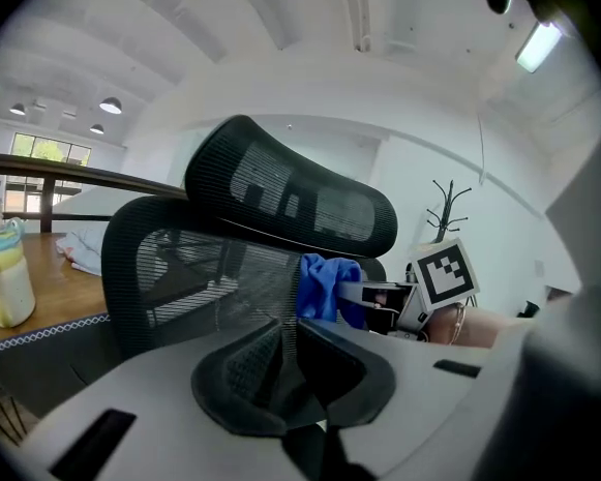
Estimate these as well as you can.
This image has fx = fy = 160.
[INFO] closest between pixel [286, 274] and pixel [148, 284]: pixel [148, 284]
[INFO] the cloth located at [321, 288] depth (from camera): 0.232 m
[INFO] pixel [369, 235]-pixel [290, 277] closer to camera: pixel [290, 277]
[INFO] further back: pixel [194, 303] or pixel [392, 119]: pixel [392, 119]
[INFO] camera-to-pixel [325, 142] distance: 2.935 m
